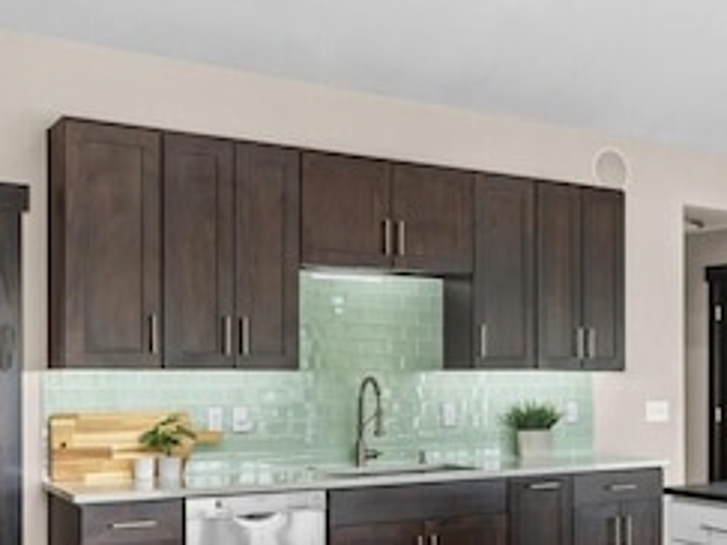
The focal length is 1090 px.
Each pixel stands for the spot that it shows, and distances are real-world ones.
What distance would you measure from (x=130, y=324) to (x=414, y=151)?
5.74 ft

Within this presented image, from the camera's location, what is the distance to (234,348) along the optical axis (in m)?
4.78

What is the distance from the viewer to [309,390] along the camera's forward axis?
5302 mm

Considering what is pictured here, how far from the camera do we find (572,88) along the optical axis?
5665 mm

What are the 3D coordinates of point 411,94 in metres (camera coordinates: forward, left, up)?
(5.55, -0.26, 0.87)

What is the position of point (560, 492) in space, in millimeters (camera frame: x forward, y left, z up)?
(5156, -955, -1064)

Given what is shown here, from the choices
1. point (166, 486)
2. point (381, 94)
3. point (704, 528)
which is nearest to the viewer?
point (704, 528)

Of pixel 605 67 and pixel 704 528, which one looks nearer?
pixel 704 528

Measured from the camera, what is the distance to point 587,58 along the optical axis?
214 inches

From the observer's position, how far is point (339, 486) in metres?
4.61

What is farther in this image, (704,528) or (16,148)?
(16,148)

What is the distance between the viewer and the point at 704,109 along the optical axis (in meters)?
6.01

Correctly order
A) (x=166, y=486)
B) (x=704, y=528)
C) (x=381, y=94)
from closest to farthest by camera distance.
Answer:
1. (x=704, y=528)
2. (x=166, y=486)
3. (x=381, y=94)

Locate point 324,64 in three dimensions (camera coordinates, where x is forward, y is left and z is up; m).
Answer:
(5.24, 0.15, 0.94)

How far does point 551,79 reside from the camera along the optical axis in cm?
557

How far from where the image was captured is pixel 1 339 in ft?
15.3

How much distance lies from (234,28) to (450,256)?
1386 mm

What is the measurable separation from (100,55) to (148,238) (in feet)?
2.82

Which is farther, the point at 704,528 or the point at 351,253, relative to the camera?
the point at 351,253

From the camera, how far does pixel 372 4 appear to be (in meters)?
4.86

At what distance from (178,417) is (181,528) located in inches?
23.5

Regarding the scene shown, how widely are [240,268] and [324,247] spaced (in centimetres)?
40

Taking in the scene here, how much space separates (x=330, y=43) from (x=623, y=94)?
166 centimetres
